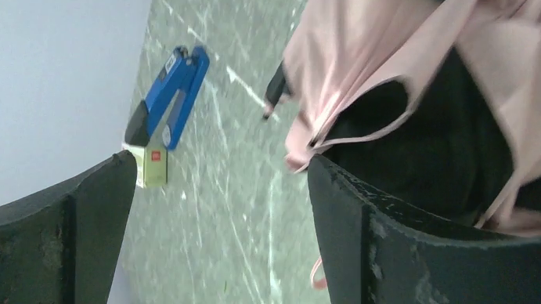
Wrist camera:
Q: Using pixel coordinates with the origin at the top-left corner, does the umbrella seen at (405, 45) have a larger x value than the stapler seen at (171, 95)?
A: yes
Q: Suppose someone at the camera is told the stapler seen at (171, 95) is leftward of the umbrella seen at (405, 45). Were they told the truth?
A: yes
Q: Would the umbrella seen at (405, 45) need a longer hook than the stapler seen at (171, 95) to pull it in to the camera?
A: no
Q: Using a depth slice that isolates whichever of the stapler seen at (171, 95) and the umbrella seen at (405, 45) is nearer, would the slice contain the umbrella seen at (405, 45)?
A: yes
